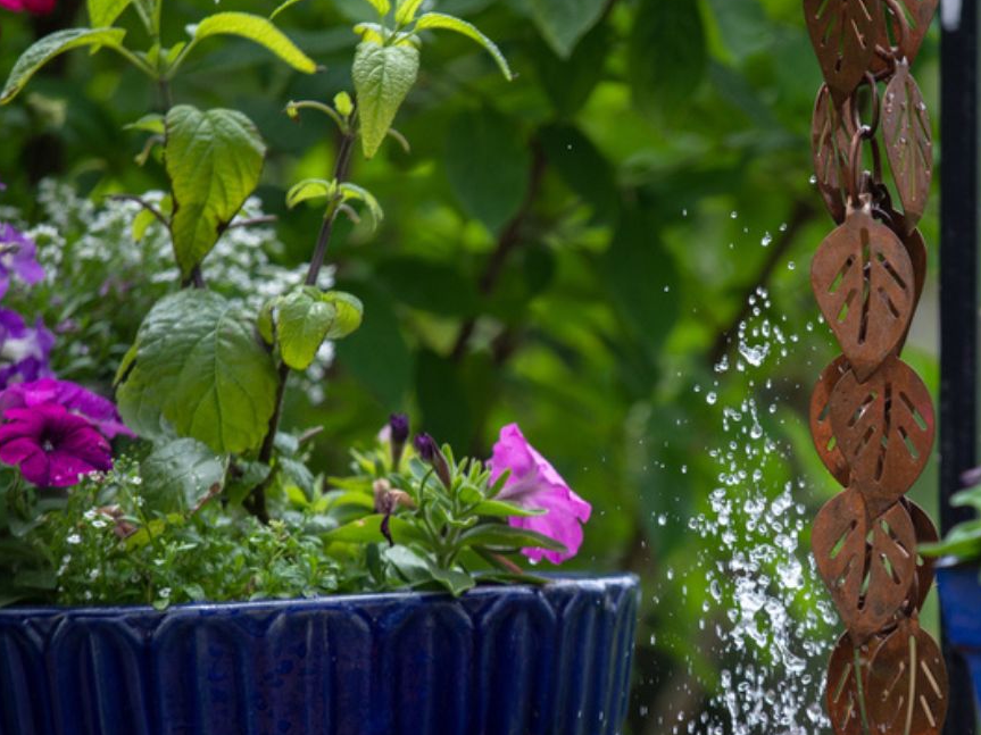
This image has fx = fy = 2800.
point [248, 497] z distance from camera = 5 feet
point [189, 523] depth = 4 feet
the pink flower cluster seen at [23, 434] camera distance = 4 feet
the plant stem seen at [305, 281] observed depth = 5 feet
